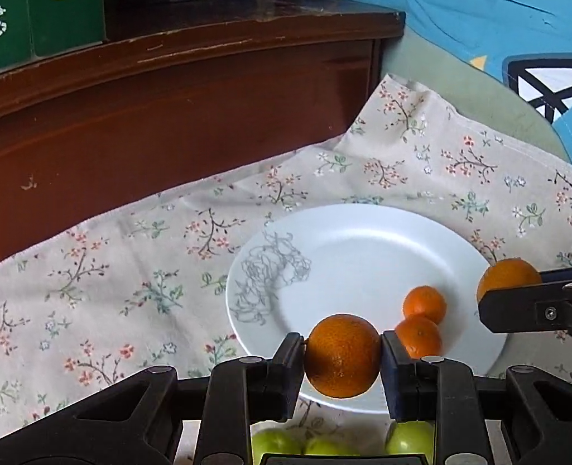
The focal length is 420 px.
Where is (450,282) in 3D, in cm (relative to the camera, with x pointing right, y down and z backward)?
(12.8, 3.9, -30.6)

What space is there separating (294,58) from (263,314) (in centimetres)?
25.0

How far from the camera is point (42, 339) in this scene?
0.883 feet

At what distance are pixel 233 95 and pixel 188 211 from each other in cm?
11.5

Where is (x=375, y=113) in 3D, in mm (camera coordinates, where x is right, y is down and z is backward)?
(94, -129, -428)

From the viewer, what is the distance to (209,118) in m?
0.377

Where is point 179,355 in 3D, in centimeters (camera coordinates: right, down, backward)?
(-7.2, 8.1, -26.3)

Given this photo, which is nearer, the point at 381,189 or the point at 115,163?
the point at 115,163

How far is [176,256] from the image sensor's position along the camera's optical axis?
34.0 centimetres

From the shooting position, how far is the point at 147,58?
29.8cm

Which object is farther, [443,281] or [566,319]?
[443,281]

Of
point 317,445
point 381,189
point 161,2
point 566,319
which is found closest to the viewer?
point 566,319

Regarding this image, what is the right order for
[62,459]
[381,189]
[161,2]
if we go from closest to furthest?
[62,459] → [381,189] → [161,2]

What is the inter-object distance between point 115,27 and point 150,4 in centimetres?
20.1

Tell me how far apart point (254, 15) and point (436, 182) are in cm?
25.3

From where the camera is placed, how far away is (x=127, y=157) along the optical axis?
353 mm

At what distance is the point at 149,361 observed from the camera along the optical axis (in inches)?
10.12

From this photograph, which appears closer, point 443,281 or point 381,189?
point 443,281

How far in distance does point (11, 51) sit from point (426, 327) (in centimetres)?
35.0

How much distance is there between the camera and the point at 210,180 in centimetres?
41.1

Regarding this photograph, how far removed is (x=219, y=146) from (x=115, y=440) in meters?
0.358

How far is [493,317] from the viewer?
0.155 m

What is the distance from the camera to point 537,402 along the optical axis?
2.77 inches
